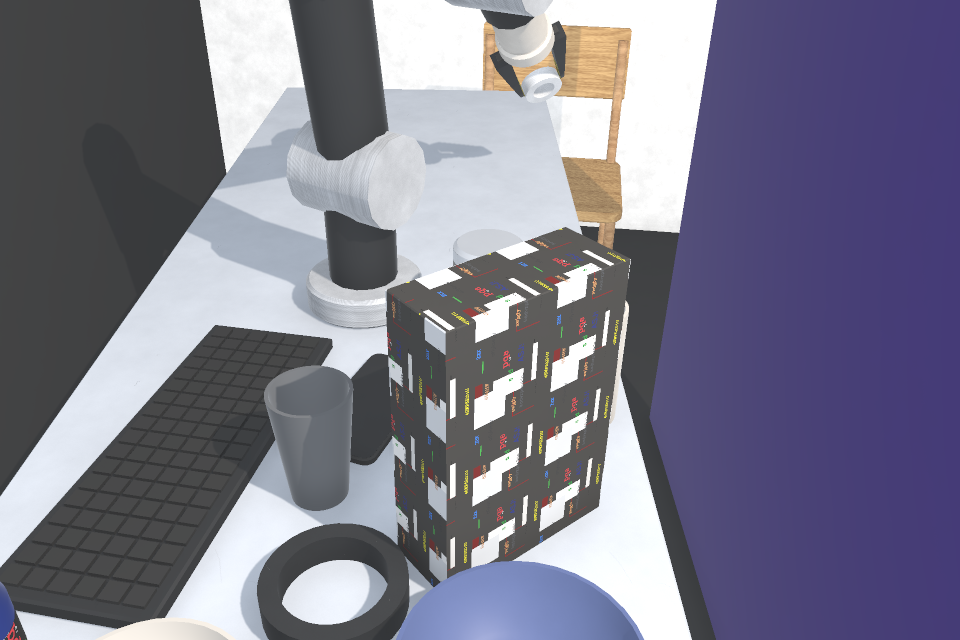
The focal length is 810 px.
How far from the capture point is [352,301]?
859mm

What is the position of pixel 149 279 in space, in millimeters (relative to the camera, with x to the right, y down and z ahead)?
(-553, -68, 1351)

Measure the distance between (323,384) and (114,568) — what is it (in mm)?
196

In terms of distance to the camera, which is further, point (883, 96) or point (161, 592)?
point (883, 96)

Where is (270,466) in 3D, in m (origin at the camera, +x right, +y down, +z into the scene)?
(-0.178, 0.125, 0.688)

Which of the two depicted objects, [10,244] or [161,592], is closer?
[161,592]

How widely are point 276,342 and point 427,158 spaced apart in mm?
596

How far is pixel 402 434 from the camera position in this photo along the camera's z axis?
1.771 ft

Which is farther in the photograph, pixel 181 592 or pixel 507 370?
pixel 181 592

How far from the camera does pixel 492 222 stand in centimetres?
111.8

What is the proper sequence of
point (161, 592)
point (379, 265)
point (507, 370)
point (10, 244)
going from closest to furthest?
point (507, 370) → point (161, 592) → point (379, 265) → point (10, 244)

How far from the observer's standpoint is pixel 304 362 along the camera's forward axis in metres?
0.791

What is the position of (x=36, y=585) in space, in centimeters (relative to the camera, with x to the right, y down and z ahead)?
(-30.6, 18.3, 55.6)

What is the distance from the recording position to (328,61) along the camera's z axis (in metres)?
0.738

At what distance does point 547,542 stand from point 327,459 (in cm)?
18.0

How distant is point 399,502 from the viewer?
58.1 cm

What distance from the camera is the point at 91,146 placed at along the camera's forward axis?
113.8 centimetres

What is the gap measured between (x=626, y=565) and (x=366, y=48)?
50.5cm

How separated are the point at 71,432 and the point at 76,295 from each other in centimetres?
44.2

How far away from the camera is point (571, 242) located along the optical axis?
1.816ft

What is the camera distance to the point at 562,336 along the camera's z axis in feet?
1.718

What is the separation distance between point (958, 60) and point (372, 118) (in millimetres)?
586

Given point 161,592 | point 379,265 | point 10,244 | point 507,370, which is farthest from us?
point 10,244
